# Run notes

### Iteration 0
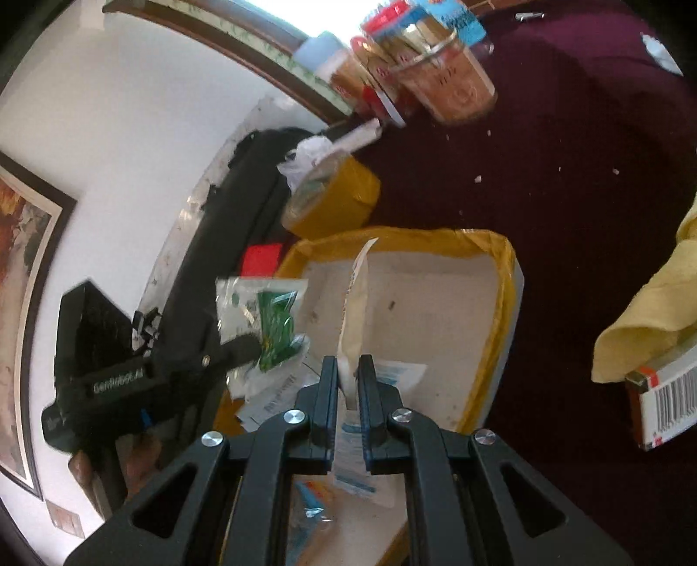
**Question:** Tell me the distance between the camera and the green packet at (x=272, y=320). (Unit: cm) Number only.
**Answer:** 17.2

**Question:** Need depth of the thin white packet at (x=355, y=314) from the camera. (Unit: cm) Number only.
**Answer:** 12.1

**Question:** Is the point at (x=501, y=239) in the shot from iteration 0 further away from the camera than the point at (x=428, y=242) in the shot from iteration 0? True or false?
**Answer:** false


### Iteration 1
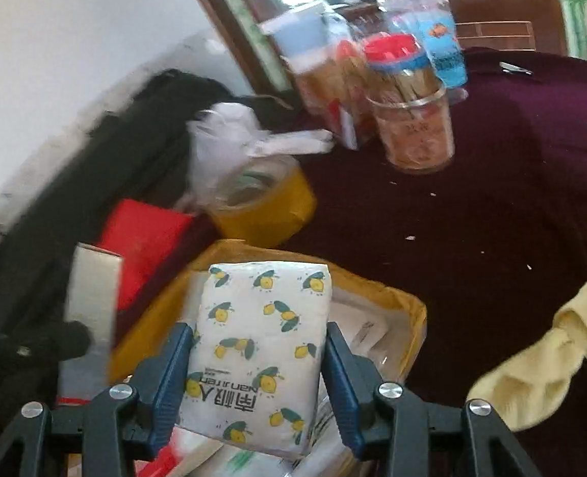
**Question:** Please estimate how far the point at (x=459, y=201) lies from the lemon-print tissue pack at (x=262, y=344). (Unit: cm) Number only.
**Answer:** 24.1

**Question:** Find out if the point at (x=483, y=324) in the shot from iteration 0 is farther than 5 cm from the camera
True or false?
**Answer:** true

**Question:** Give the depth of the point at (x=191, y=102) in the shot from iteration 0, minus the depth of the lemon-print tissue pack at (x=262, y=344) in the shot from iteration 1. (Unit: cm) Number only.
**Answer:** 89.3


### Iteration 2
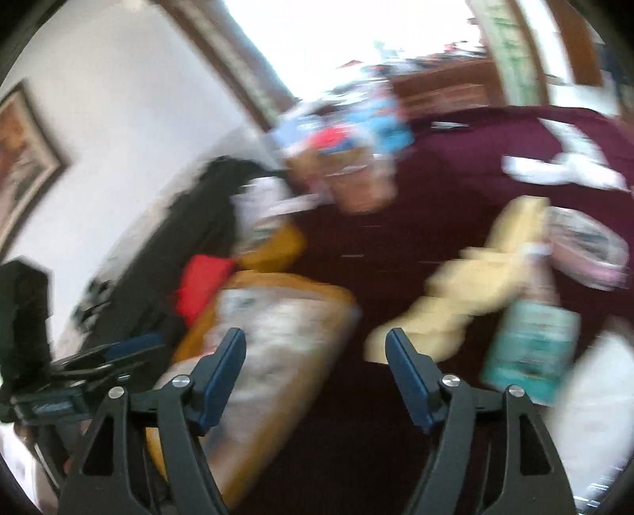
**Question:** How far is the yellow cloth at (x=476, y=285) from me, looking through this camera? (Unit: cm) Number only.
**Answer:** 16.0

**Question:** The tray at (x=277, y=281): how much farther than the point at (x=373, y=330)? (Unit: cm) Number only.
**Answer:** 8.0

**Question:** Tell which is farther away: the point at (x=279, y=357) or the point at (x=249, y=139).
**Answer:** point at (x=249, y=139)

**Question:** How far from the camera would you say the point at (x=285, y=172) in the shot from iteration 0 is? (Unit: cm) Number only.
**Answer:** 84.7

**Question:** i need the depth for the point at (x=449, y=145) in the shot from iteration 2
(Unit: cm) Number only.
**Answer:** 38.7

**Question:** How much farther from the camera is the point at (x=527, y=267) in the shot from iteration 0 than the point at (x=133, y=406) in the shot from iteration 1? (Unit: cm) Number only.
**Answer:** 5.4

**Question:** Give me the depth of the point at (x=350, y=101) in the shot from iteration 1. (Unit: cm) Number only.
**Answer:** 33.9

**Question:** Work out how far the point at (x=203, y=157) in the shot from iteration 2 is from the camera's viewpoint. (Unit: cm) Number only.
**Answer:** 137.6

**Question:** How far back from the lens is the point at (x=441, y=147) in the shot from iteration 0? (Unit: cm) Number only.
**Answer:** 21.7

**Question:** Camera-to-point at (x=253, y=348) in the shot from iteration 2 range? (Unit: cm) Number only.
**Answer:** 21.7

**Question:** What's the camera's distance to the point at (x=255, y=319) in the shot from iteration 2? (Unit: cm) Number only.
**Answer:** 25.2

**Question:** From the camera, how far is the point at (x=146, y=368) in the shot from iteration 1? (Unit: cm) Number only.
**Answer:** 8.6

